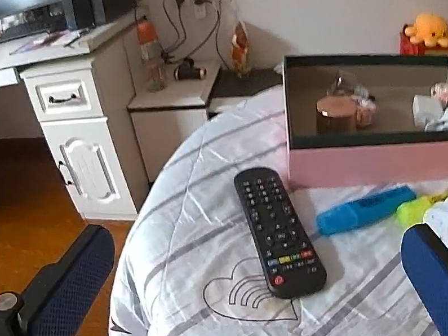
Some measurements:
<question>The black remote — how wide is it in reality?
A. 4.1 cm
B. 2.0 cm
C. 8.5 cm
D. 17.9 cm</question>
<answer>A.</answer>
<question>Find which of the blue highlighter and the black remote lies farther from the camera.
A. the black remote
B. the blue highlighter</question>
<answer>B.</answer>
<question>For this image, determine the depth of the shallow box.
A. 49.0 cm
B. 77.1 cm
C. 31.2 cm
D. 19.8 cm</question>
<answer>C.</answer>
